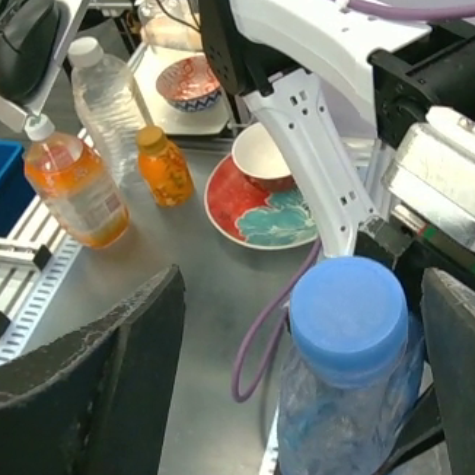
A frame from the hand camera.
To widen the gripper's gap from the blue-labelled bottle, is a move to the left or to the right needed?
left
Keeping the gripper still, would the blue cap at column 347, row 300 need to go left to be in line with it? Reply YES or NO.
YES
